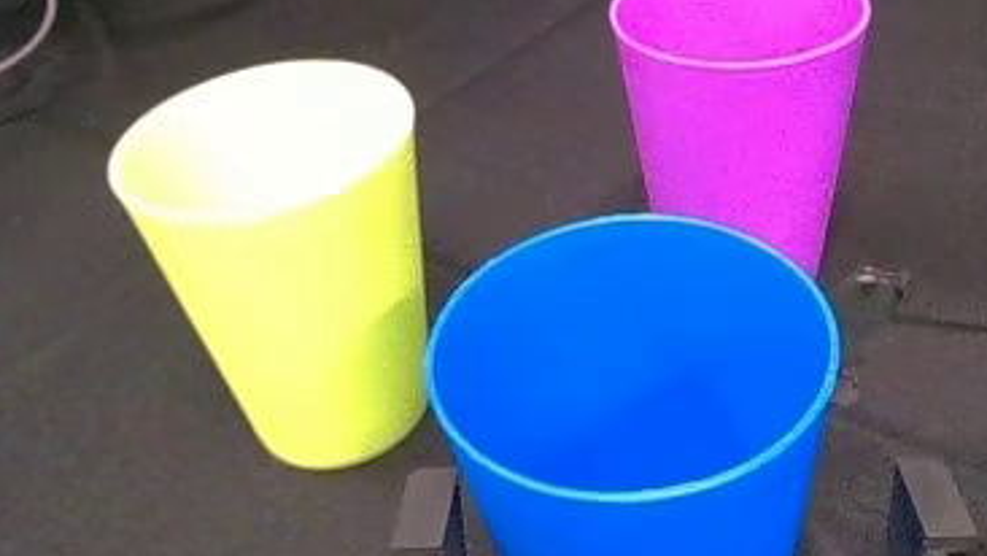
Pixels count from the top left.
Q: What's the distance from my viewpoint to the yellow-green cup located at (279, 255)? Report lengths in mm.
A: 205 millimeters
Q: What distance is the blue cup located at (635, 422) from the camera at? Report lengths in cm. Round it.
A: 21 centimeters
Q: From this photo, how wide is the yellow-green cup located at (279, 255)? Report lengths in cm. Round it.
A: 5 centimeters
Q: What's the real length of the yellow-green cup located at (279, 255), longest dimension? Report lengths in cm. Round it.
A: 9 centimeters
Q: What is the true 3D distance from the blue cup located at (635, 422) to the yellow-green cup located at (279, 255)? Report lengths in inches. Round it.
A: 3 inches
